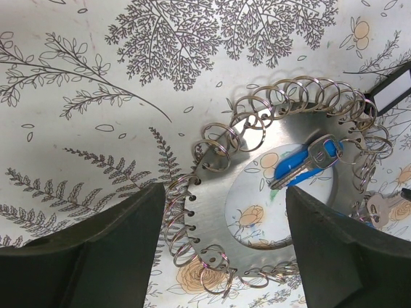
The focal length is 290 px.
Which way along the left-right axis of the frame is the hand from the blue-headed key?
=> left
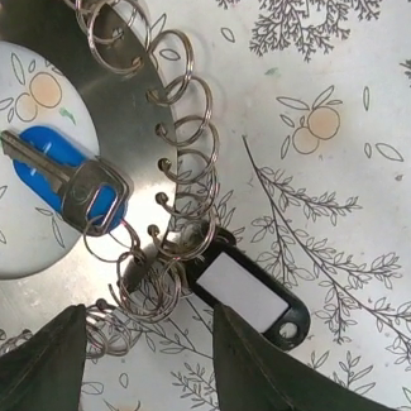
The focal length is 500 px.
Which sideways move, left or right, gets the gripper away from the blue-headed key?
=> right
